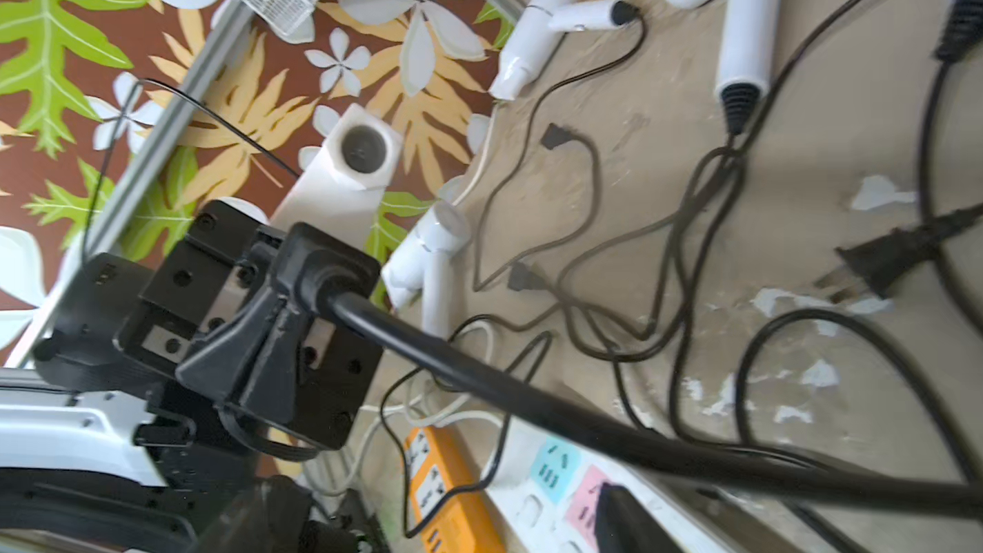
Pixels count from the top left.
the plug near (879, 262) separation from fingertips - 24.8 centimetres
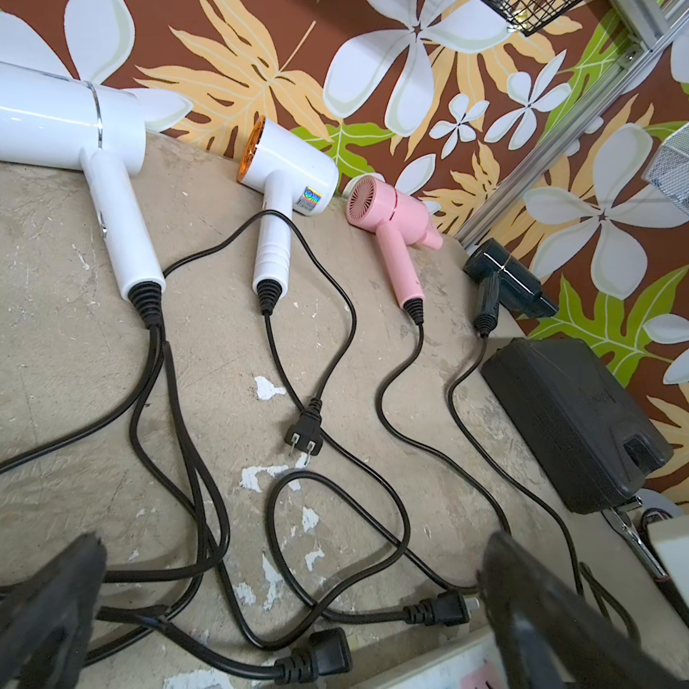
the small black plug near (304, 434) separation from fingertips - 19.2 centimetres
